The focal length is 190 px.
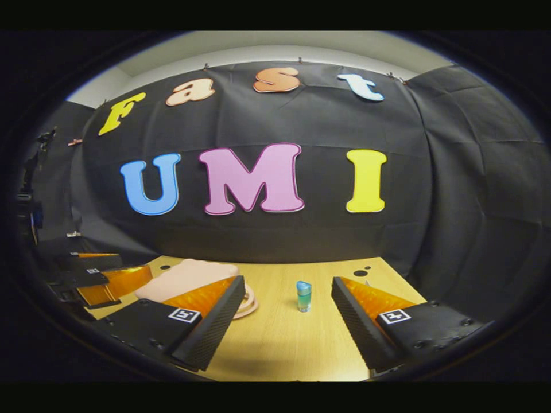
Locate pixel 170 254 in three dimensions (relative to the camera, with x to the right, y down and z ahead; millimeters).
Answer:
(-508, 254, 748)

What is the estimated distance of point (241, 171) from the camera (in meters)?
0.642

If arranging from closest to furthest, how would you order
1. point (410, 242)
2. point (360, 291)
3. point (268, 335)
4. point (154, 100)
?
point (360, 291) < point (268, 335) < point (154, 100) < point (410, 242)

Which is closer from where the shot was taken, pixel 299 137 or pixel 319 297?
pixel 319 297

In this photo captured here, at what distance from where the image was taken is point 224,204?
666 mm

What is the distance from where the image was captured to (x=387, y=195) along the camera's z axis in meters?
0.654

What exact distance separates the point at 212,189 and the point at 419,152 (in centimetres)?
91.1

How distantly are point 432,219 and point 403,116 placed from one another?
57.2 centimetres

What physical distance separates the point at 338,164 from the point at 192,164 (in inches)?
21.76

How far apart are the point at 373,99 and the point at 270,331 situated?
1.052 metres

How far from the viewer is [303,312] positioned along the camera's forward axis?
0.449 metres

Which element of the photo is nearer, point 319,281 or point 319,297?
point 319,297

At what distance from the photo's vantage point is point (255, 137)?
622mm

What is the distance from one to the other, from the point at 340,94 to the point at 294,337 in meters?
0.954

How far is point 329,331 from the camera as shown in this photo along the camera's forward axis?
35.7 cm

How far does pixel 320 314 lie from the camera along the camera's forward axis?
0.435 meters

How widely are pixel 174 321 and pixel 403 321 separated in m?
0.114

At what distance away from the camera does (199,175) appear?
64.8 cm

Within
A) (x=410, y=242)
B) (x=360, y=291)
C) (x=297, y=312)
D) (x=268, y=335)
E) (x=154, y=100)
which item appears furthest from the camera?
(x=410, y=242)

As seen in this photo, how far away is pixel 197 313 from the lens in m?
0.076

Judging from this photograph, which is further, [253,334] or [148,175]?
[148,175]

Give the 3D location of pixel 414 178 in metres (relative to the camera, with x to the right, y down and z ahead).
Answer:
(0.610, -0.146, 0.635)

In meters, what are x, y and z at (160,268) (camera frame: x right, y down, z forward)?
(-0.533, 0.315, 0.683)
